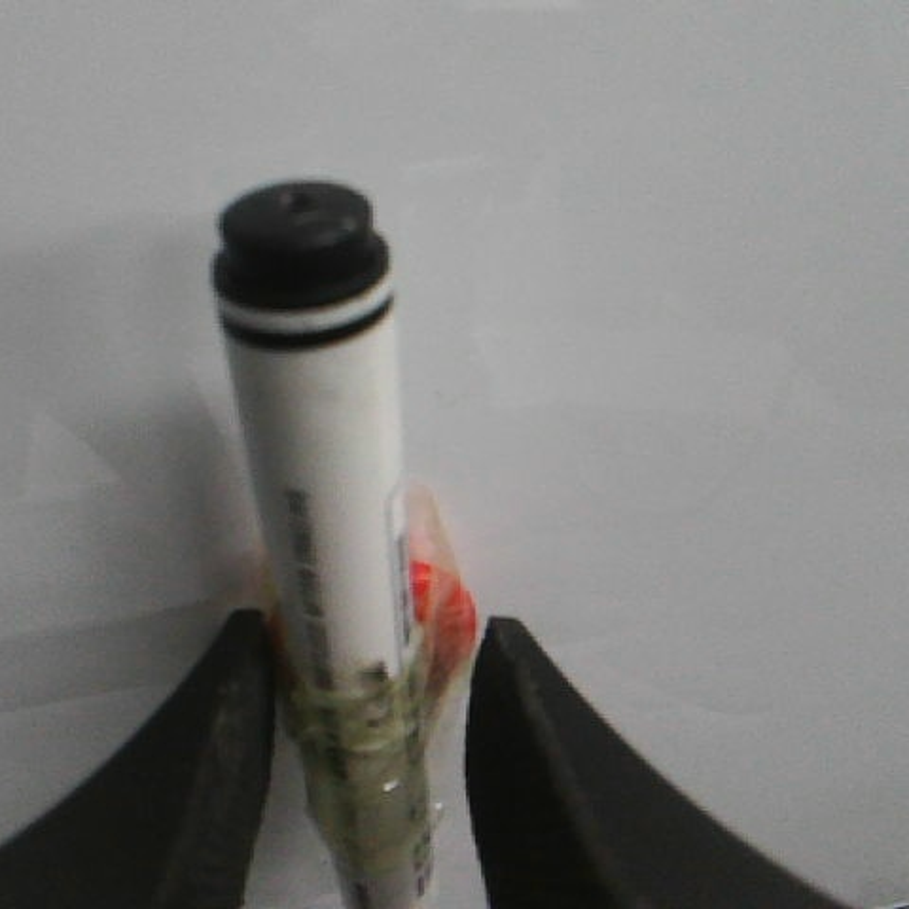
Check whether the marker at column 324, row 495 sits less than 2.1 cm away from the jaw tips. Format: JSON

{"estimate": false}

